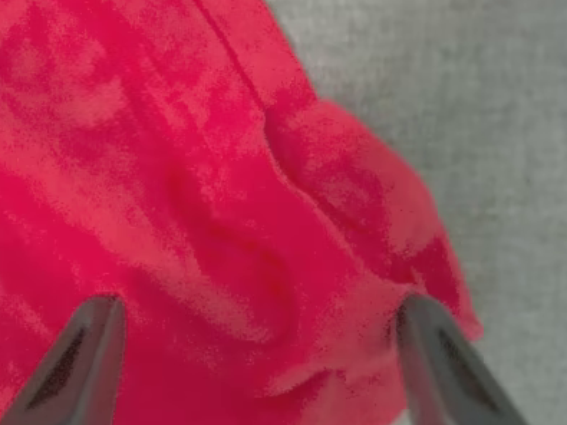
Which one is closer to the lens, the spot at <309, 201> or the spot at <551, 419>, in this image? Answer in a sentence.
Between the spot at <309, 201> and the spot at <551, 419>, the one that comes first in depth is the spot at <309, 201>.
Based on this photo, what's the distance between the spot at <309, 201> and the spot at <38, 188>, in centimeters? Answer in a sentence.
distance from the spot at <309, 201> to the spot at <38, 188> is roughly 4.7 cm
What is the direct line distance between the spot at <551, 419> and the spot at <89, 217>, in centimeters? Answer in a sentence.
The distance of the spot at <551, 419> from the spot at <89, 217> is about 10.0 cm.
Depth reading at the spot at <513, 290>, in centimeters? Answer in a sentence.
The image puts the spot at <513, 290> at a depth of 13.6 cm.
